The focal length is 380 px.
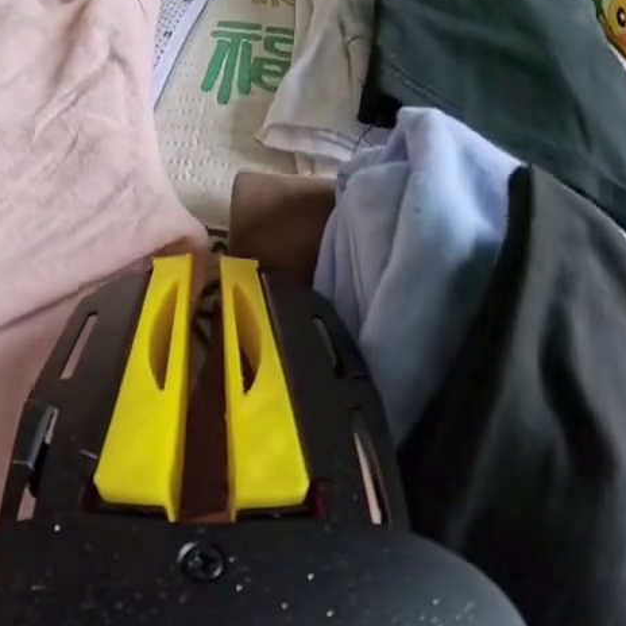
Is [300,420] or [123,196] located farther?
[123,196]

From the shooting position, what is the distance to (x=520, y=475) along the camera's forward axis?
8.2cm

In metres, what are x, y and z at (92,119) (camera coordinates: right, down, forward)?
(-0.135, -0.123, 0.192)

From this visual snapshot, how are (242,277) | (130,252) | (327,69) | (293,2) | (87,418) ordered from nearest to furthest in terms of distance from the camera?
(87,418) → (242,277) → (130,252) → (327,69) → (293,2)

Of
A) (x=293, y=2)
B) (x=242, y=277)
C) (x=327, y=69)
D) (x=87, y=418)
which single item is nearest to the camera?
(x=87, y=418)

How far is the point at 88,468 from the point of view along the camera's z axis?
5.7 centimetres

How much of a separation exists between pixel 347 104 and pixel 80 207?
183mm

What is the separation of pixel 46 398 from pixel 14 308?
11.7 centimetres

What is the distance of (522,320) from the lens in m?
0.09

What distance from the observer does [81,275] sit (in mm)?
163

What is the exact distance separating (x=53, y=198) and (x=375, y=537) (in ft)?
0.69

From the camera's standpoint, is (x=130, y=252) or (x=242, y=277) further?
(x=130, y=252)

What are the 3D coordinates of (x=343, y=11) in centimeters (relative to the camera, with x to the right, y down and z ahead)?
(4.0, -23.8, 25.2)

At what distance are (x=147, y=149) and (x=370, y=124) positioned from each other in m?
0.14

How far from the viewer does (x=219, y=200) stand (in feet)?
0.75

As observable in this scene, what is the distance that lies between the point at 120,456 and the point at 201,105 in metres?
0.27

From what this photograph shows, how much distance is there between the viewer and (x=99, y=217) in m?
0.17

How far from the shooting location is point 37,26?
0.685ft

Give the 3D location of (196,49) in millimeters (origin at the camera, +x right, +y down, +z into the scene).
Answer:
(-89, -227, 267)

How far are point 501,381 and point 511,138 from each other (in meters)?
0.19

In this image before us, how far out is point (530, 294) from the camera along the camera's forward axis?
0.09 meters

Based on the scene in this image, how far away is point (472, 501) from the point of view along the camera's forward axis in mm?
84
